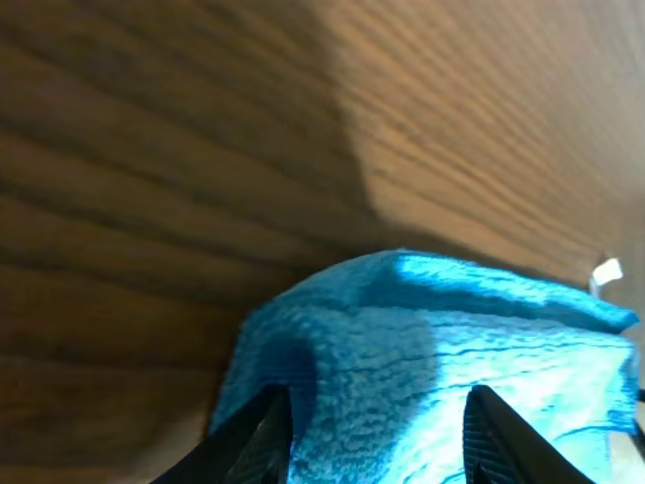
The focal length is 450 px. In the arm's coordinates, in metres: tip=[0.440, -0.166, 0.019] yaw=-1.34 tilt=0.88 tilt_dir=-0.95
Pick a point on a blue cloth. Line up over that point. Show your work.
Blue cloth: pixel (411, 325)
Going straight down, the gripper lands at: (366, 405)
Offset right in the image: about 0.022 m
Offset up in the image: about 0.011 m
Image right, in the arm's axes = (cos(yaw), sin(yaw)) = (cos(-1.34), sin(-1.34)) = (0.229, -0.973)
Image up, in the arm's axes = (-sin(yaw), cos(yaw)) = (0.973, 0.229)
Move = offset right * image right + offset up * image up = 0.022 * (0.229, -0.973) + 0.011 * (0.973, 0.229) = (0.016, -0.019) m
Goal = tip + move = (0.440, -0.166) + (0.016, -0.019) = (0.456, -0.185) m
Length of the move = sqrt(0.016^2 + (-0.019)^2) = 0.025 m
Lined up already (within 0.02 m)? 0.025 >= 0.02, so no
